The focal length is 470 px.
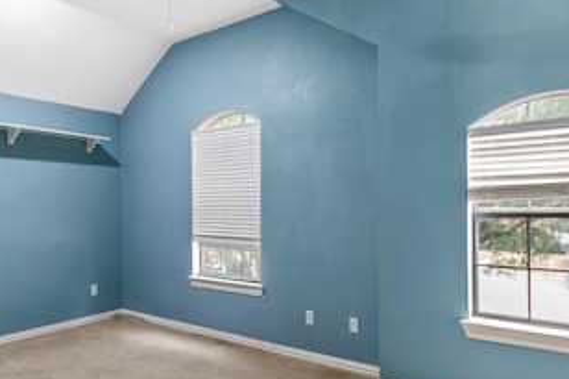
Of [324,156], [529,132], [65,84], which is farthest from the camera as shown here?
[65,84]

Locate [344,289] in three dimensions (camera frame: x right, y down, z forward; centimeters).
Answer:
(49, 83, 389)

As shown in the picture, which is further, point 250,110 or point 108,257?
point 108,257

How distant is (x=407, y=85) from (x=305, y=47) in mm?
1150

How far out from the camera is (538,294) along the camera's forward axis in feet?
9.67

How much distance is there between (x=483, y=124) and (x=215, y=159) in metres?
2.56

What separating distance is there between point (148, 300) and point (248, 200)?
1840 mm

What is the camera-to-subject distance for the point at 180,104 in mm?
5010

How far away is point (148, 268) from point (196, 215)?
38.3 inches

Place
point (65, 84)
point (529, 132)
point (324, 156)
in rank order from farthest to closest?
point (65, 84)
point (324, 156)
point (529, 132)

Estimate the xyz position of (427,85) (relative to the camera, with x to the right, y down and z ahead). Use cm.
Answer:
(95, -69, 324)

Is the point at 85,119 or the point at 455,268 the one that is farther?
the point at 85,119

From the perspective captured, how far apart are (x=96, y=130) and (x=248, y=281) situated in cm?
249

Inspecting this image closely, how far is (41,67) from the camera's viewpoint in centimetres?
445

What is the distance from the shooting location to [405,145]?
3.33 metres

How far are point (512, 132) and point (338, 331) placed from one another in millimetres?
2022

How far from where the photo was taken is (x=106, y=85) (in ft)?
16.7

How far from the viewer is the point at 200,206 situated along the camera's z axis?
485 centimetres

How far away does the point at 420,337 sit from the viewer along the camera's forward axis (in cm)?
324

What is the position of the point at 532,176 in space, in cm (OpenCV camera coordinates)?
(149, -7, 293)

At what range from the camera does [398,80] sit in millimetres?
3367

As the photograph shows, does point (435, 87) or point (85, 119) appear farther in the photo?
point (85, 119)

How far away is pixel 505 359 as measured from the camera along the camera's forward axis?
2923 millimetres
